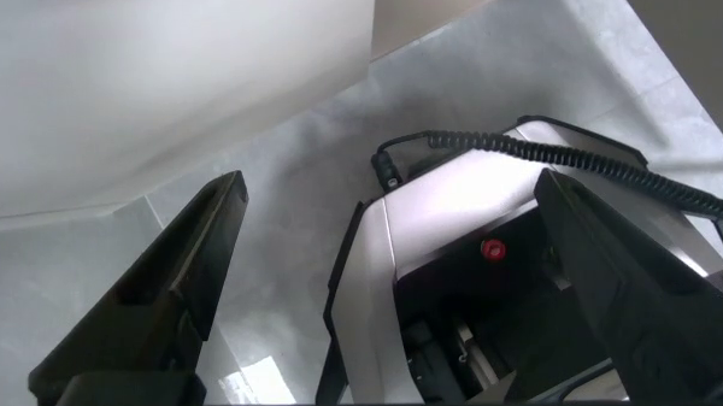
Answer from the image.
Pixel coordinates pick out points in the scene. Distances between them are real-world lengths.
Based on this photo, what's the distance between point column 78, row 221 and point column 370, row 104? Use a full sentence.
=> Point column 370, row 104 lies at a distance from point column 78, row 221 of about 471 millimeters.
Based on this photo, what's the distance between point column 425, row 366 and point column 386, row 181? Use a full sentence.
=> Point column 386, row 181 lies at a distance from point column 425, row 366 of about 253 millimeters.
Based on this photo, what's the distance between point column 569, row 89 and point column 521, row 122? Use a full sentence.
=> Point column 521, row 122 lies at a distance from point column 569, row 89 of about 294 millimeters.
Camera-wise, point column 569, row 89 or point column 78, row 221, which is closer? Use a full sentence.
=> Of point column 569, row 89 and point column 78, row 221, nearest the camera position is point column 78, row 221.
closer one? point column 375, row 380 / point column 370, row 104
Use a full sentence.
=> Comparing point column 375, row 380 with point column 370, row 104, the nearer to the camera is point column 375, row 380.
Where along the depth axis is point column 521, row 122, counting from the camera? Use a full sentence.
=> In camera coordinates, point column 521, row 122 has a depth of 468 millimeters.
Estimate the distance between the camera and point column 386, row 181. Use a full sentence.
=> The distance from the camera to point column 386, row 181 is 490 millimeters.
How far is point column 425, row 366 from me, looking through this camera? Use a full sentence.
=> The estimated depth of point column 425, row 366 from the camera is 519 millimeters.
